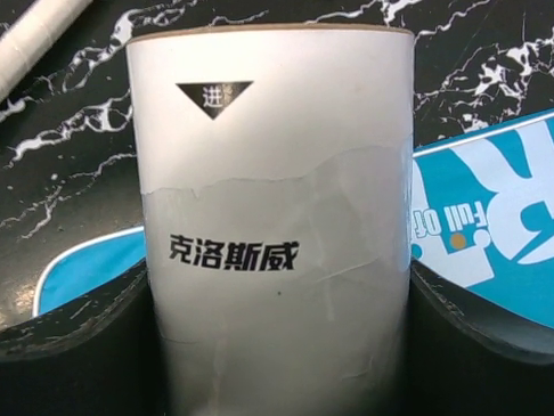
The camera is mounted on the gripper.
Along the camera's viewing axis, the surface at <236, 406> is 9.0 cm out.
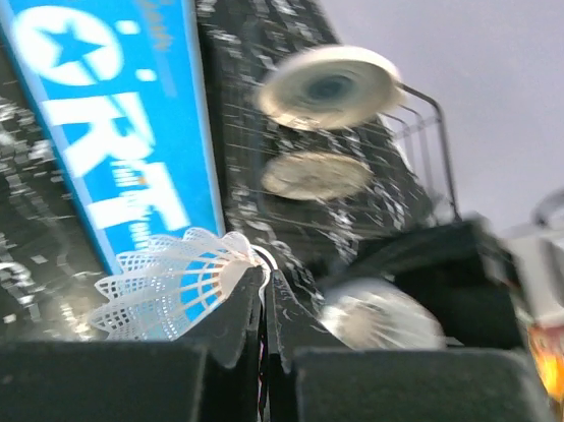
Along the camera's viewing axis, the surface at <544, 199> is 74.8 cm out.
